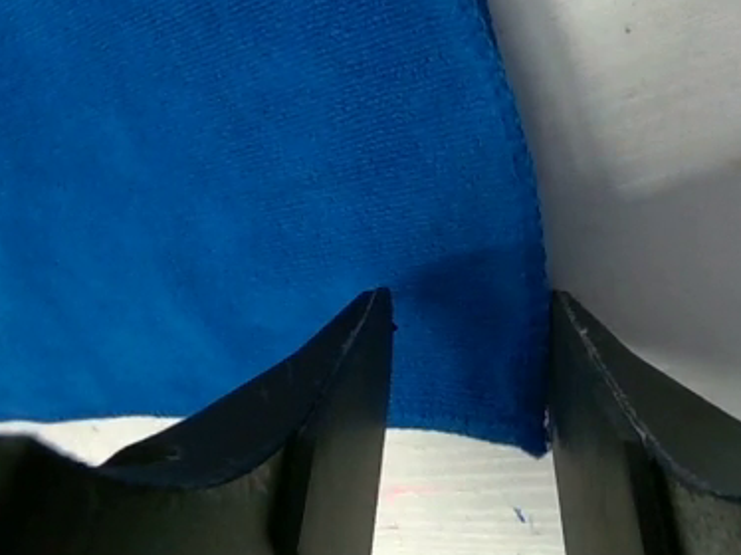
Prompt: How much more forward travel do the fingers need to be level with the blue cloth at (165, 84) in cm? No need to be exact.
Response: 5 cm

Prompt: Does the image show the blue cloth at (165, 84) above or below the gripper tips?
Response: above

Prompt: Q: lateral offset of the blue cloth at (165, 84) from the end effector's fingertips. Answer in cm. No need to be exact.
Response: 7 cm left

